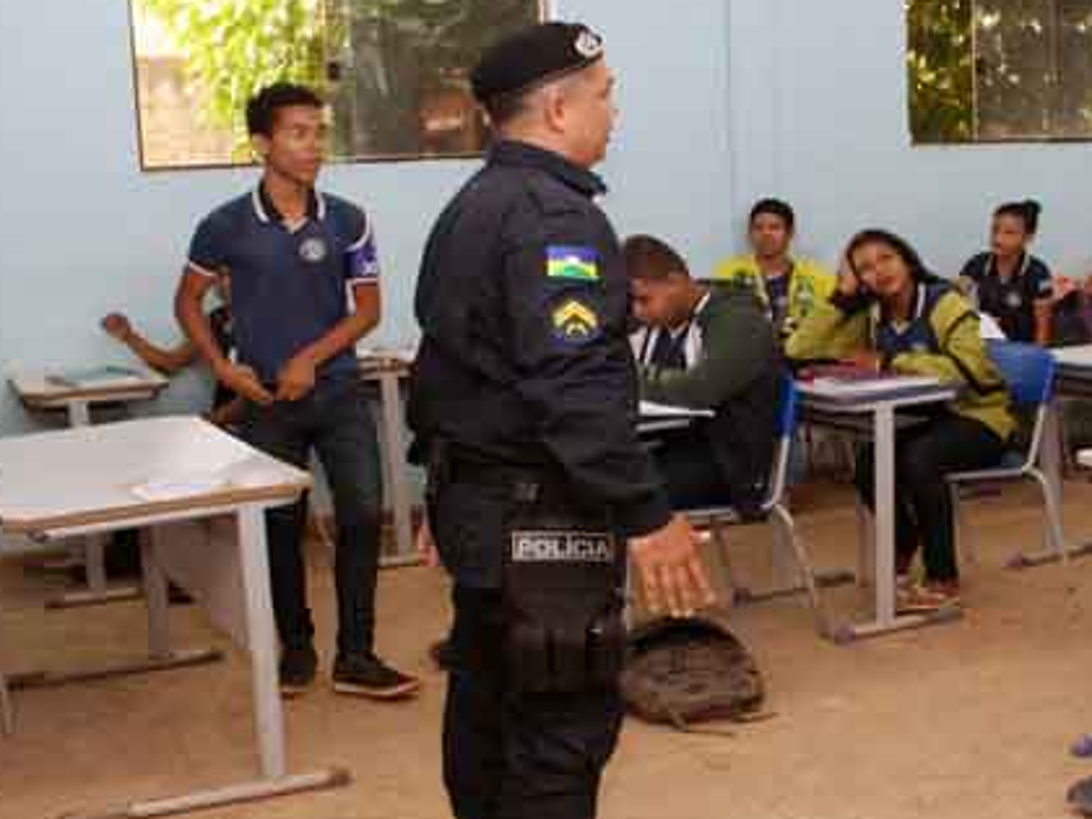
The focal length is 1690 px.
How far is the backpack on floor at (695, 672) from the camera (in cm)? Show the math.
Edge pixels: (624, 674), (764, 675)
True span ≈ 34.9 cm
Span in the image = sqrt((764 - 624)^2 + (675 - 674)^2) = 140 px
Depth = focal length * true span / span in the image = 1690 * 34.9 / 140 = 421.3 cm
